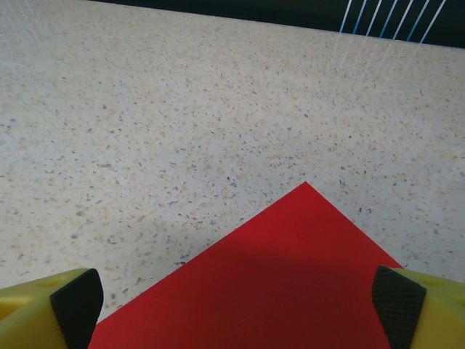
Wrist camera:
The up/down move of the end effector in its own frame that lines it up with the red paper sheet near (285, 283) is 62 mm down.
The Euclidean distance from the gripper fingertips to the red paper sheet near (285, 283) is 91 mm.
